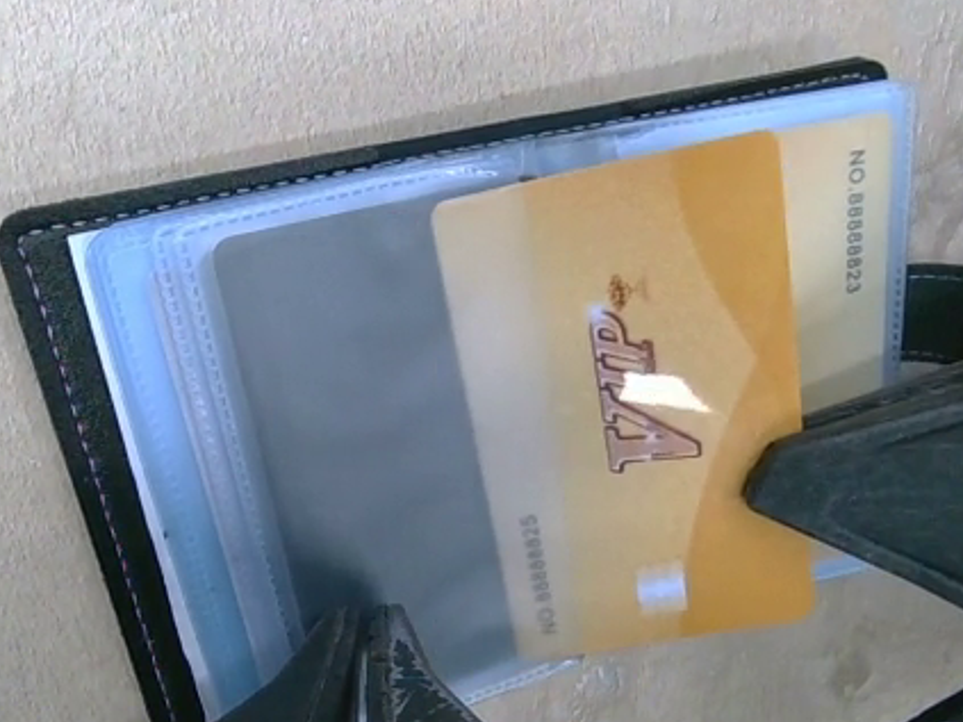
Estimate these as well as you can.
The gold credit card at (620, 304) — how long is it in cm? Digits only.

8.5

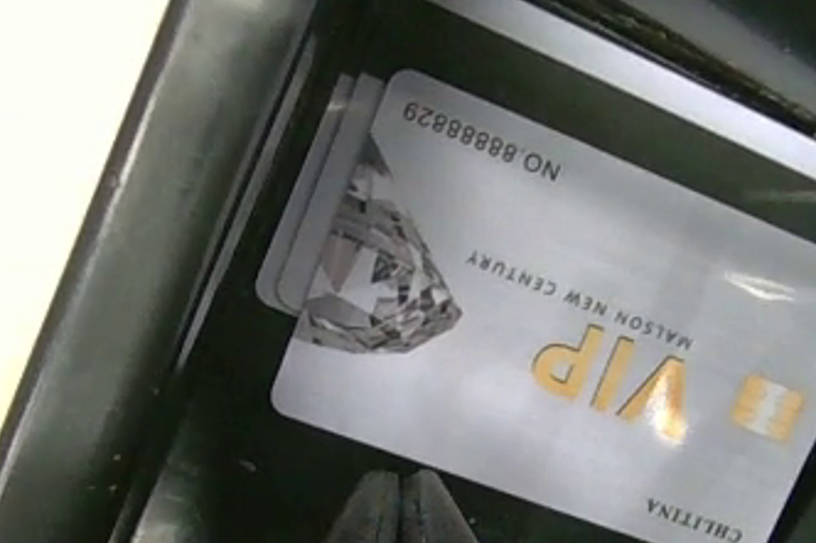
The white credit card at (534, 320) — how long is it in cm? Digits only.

8.6

